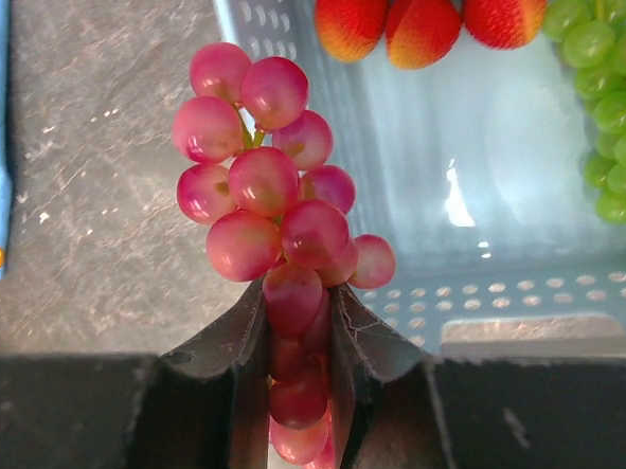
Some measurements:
### point (97, 14) or point (496, 118) nearer to camera
a. point (496, 118) b. point (97, 14)
a

### Give the range difference of point (28, 86) relative to point (294, 33).
a. 4.3 cm b. 7.6 cm c. 23.3 cm d. 13.3 cm
b

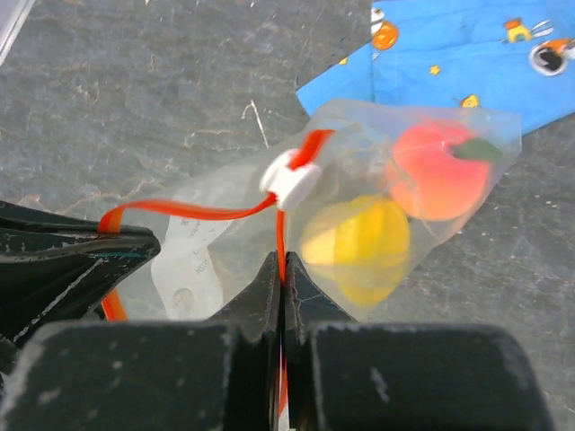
### point (435, 39) or point (93, 47) nearer to camera
a. point (93, 47) b. point (435, 39)
b

### Give the range difference of point (565, 279) relative to point (39, 255).
a. 13.8 cm b. 7.5 cm c. 4.1 cm d. 25.4 cm
d

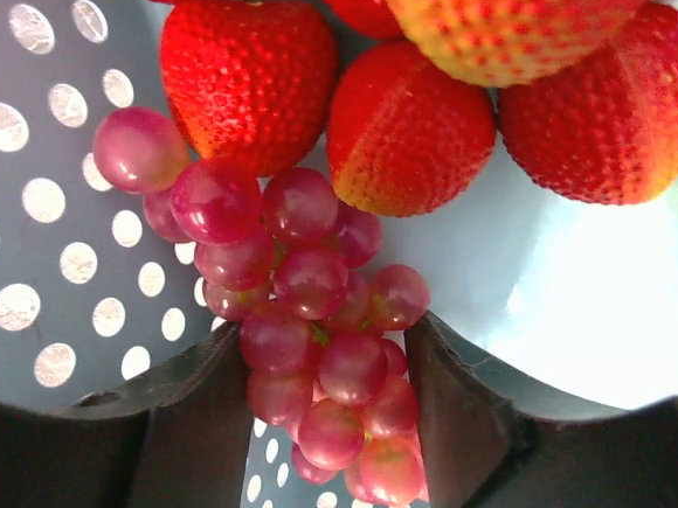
### point (624, 242) or point (488, 371) nearer to camera
a. point (488, 371) b. point (624, 242)
a

### Give the range difference of point (358, 463) relative to point (413, 56).
a. 1.1 cm b. 4.1 cm c. 2.7 cm d. 1.7 cm
b

